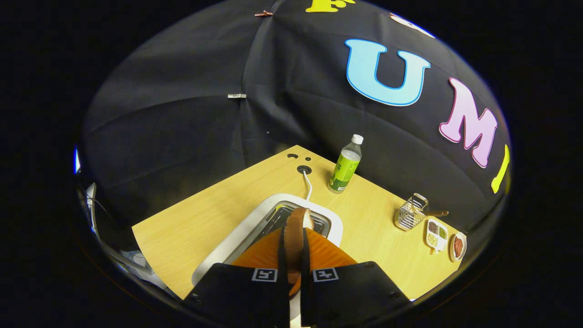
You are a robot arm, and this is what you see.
Find the distance between the white toaster near [254, 222] and the camera. I need it in millimeters. Roughly is fine. Tell me briefly. Answer: 171 mm from the camera.
Distance of the wooden table near [200, 219] from the lens (millimeters)? Roughly is fine. Tell me briefly. Answer: 312 mm or so.
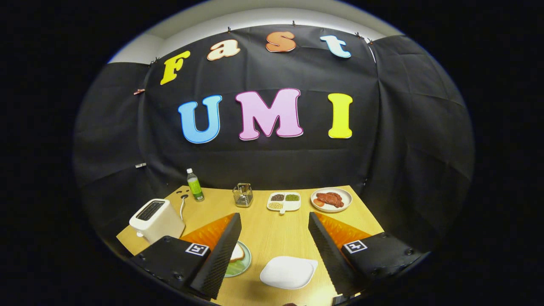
Find the distance between the round plate near [247, 260] and the camera. I need it in millimeters. Roughly is fine. Tell me briefly. Answer: 309 mm from the camera.
Distance of the metal holder near [242, 195] from the lens (millimeters)? Roughly is fine. Tell me briefly. Answer: 639 mm or so.
